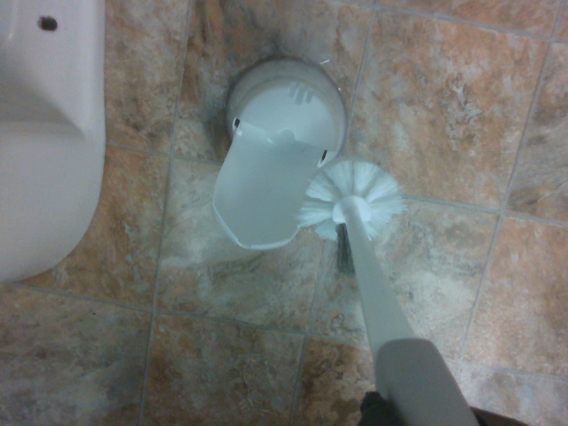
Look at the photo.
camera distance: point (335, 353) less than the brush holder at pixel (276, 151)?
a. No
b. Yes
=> a. No
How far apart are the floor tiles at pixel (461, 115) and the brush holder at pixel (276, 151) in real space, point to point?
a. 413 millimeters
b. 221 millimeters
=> b. 221 millimeters
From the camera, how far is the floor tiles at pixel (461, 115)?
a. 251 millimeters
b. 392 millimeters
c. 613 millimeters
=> c. 613 millimeters
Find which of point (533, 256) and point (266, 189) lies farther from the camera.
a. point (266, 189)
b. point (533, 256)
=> b. point (533, 256)
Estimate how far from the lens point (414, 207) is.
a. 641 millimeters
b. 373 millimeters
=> a. 641 millimeters
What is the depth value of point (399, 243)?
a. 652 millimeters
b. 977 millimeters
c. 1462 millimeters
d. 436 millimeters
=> a. 652 millimeters
